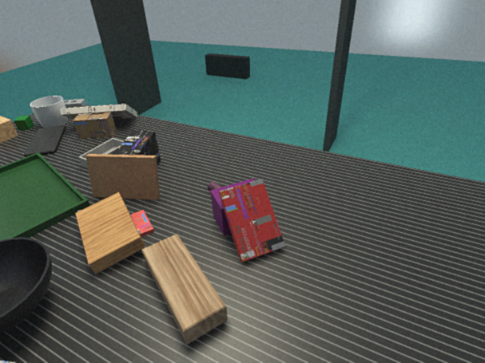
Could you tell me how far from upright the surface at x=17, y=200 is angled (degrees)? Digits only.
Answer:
90
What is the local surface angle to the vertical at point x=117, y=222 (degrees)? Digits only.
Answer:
81
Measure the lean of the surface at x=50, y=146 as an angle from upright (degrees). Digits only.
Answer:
89
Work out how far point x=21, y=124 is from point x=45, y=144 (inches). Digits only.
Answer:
6
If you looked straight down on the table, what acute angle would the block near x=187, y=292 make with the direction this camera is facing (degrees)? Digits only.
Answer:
32
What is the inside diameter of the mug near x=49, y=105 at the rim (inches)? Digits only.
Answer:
3
